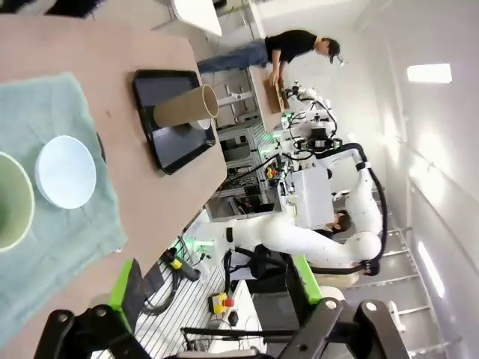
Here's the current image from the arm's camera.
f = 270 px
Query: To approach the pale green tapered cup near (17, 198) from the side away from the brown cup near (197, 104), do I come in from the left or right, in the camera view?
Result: Left.
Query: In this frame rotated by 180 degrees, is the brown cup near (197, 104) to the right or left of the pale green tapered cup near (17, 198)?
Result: Left.
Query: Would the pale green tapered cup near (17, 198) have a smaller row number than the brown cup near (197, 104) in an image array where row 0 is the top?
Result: No.
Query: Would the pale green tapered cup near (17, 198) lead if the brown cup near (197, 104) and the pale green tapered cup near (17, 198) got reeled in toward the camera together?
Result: Yes.
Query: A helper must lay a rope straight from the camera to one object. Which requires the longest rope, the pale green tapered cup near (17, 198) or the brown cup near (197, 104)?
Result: The brown cup.
